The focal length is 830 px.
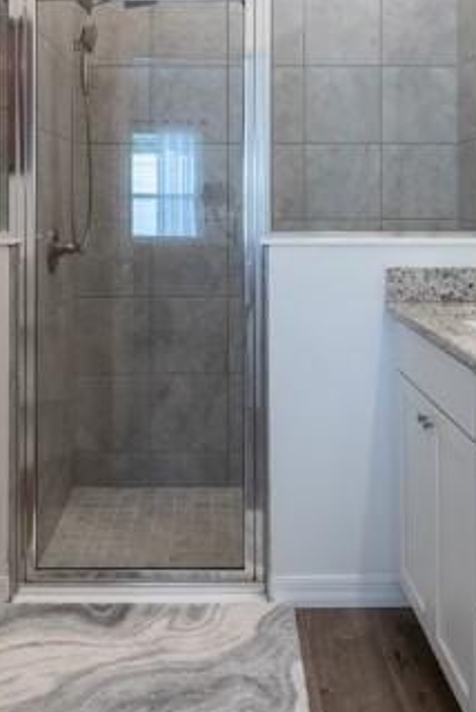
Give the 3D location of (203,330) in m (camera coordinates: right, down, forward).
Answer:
(-0.11, -0.10, 2.74)

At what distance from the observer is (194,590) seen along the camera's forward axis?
2.70 metres

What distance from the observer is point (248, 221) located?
259 centimetres

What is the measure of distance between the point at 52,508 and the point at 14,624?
1.26 ft

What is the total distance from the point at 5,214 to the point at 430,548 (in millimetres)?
1540

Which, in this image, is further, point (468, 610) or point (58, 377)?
point (58, 377)

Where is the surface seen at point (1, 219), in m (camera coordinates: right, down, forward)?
(-0.74, -0.43, 2.56)

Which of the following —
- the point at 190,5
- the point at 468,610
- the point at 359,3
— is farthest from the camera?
the point at 359,3

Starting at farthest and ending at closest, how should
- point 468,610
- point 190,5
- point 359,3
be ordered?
point 359,3, point 190,5, point 468,610

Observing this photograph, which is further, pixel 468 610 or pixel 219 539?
pixel 219 539

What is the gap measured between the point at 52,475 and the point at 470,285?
56.8 inches

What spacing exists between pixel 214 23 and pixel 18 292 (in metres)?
1.04

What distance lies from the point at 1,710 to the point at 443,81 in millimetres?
2529

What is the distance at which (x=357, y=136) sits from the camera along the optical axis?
10.3 feet

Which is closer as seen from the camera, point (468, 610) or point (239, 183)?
point (468, 610)

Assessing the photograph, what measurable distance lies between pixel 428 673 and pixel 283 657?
0.37m

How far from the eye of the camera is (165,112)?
2.62m

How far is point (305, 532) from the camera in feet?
8.65

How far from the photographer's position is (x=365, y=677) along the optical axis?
2.29 metres

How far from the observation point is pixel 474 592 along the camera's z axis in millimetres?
1832

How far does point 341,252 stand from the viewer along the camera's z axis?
250cm

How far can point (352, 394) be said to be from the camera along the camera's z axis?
101 inches

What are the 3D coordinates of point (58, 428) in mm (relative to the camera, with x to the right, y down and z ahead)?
(-584, 215, 2802)
